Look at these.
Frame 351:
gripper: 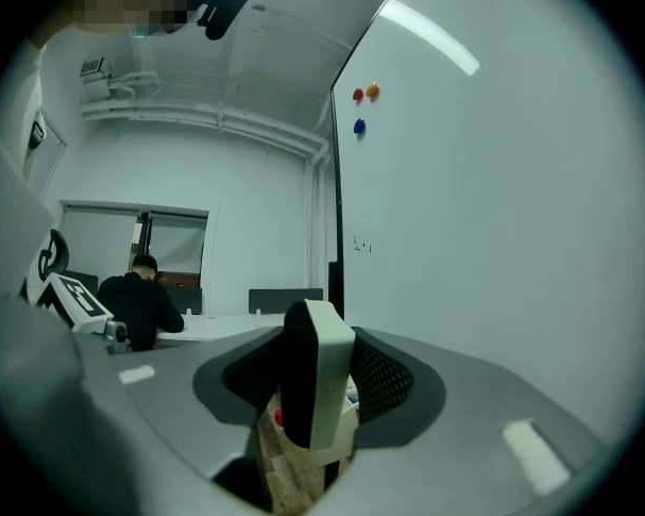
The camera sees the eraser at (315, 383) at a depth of seven centimetres.
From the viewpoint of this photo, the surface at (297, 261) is one hundred eighty-two centimetres away.
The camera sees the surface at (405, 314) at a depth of sixteen centimetres.
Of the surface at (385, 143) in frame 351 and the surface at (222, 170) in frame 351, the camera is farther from the surface at (222, 170) in frame 351.
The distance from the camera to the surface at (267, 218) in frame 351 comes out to one hundred seventy centimetres.
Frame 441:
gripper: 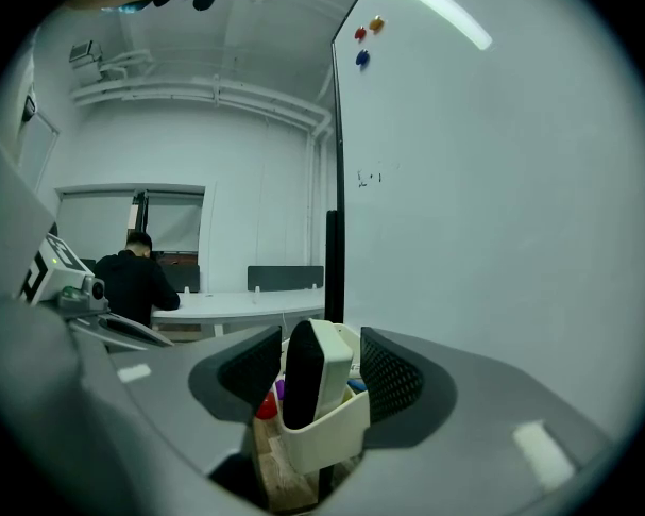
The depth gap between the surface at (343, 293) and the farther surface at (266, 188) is one hundred thirty-six centimetres.
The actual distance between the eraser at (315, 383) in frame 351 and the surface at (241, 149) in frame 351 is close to two hundred twenty-nine centimetres.
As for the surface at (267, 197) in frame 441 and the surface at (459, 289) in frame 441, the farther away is the surface at (267, 197) in frame 441.
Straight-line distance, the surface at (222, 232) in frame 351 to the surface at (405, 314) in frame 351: one hundred seventy-three centimetres.
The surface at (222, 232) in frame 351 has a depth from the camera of one hundred forty-six centimetres.
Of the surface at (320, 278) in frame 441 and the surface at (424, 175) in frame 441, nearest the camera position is the surface at (424, 175) in frame 441.
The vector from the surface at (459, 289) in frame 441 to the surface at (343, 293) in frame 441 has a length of fifteen centimetres.
